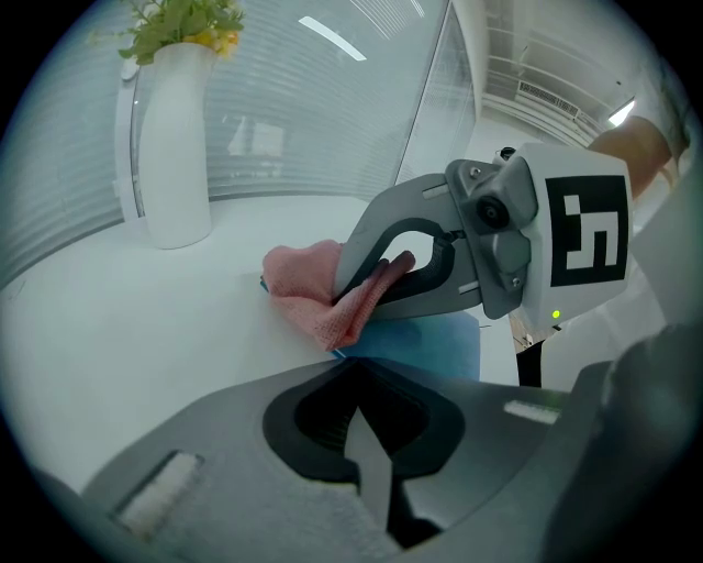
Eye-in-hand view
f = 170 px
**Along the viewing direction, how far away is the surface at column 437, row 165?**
approx. 123.3 centimeters

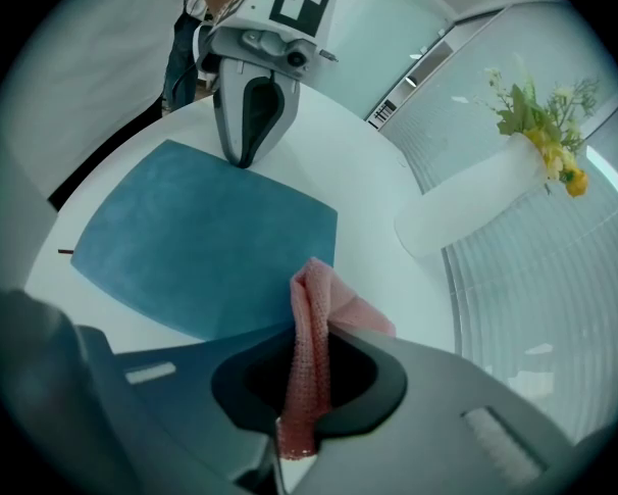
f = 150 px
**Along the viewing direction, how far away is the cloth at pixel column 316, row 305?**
approx. 9.9 centimeters

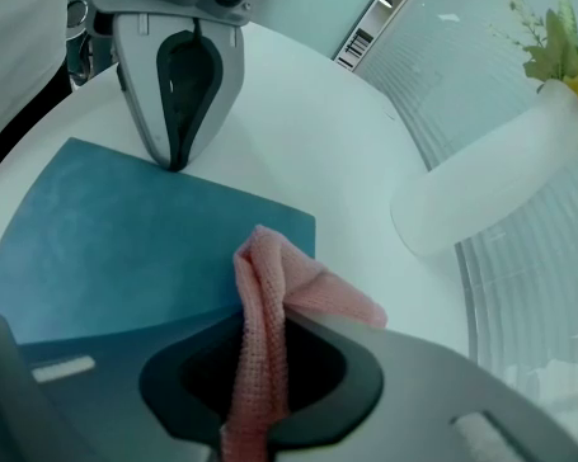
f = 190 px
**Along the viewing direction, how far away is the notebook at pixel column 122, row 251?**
approx. 8.6 centimeters

